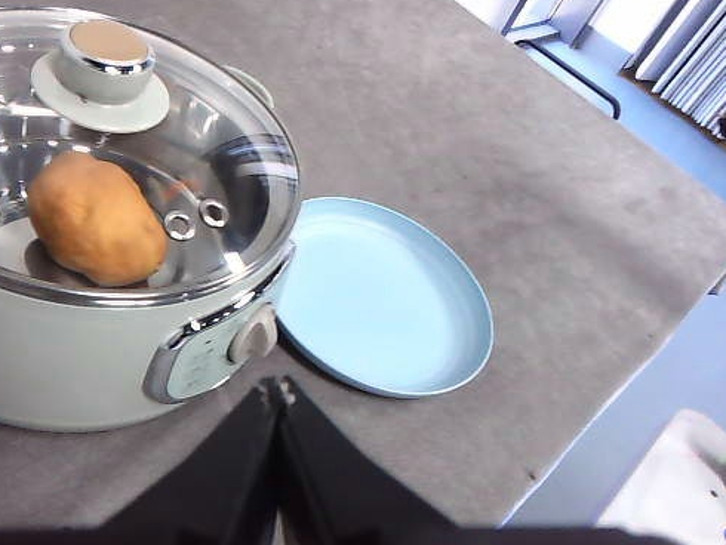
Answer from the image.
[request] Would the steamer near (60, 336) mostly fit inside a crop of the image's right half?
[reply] no
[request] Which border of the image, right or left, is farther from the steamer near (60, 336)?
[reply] right
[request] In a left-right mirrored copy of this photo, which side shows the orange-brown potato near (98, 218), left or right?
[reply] right
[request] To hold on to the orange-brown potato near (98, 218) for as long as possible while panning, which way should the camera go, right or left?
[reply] left
